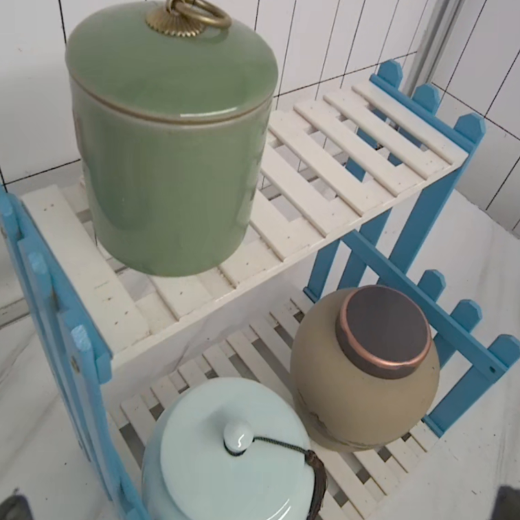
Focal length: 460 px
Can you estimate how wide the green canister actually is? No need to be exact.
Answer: 7 cm
